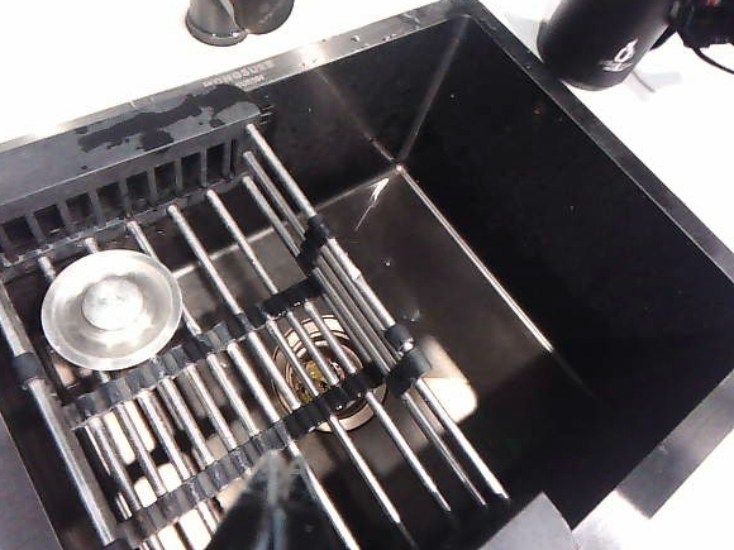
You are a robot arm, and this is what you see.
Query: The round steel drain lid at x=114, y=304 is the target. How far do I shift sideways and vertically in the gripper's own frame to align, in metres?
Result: left: 0.141 / down: 0.136
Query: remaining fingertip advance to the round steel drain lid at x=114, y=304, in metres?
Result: 0.247
